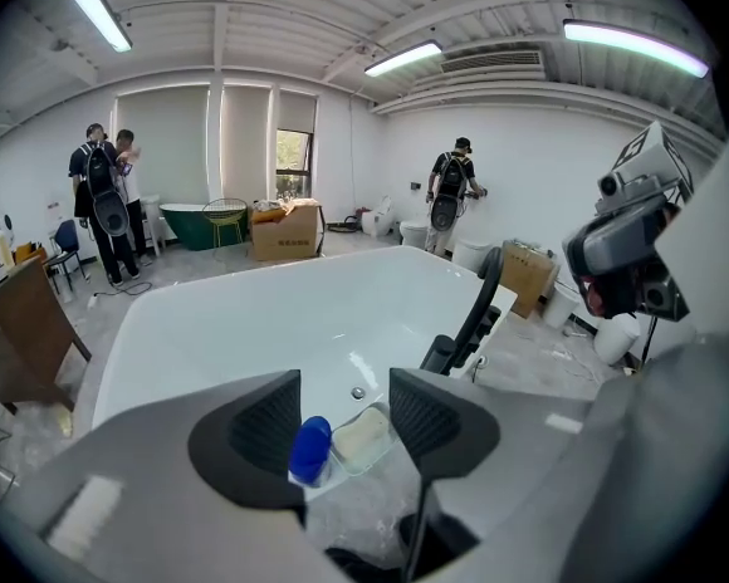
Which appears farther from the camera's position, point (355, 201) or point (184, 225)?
point (355, 201)

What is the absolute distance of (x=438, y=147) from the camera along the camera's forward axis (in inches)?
109.39

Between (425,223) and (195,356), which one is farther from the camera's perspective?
(425,223)

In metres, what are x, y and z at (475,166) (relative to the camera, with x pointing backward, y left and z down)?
(-2.456, -1.813, -1.963)

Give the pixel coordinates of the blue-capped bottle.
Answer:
(308, 450)

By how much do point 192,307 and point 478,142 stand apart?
3.852 metres

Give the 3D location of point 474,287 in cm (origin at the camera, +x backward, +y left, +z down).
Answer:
(-97.8, -60.9, -1.9)

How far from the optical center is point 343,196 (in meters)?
3.764

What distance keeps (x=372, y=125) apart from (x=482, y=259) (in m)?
3.562

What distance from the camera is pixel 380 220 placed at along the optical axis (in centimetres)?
364.9

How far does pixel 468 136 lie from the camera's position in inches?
92.16

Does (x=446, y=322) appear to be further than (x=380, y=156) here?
No

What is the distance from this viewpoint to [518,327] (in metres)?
1.634

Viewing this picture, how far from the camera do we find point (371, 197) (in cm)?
414.3

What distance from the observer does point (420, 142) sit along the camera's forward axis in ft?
9.767

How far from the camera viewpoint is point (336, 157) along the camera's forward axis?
3.246 m

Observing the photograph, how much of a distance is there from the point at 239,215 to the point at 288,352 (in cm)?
209.5

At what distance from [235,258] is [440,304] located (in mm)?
2302
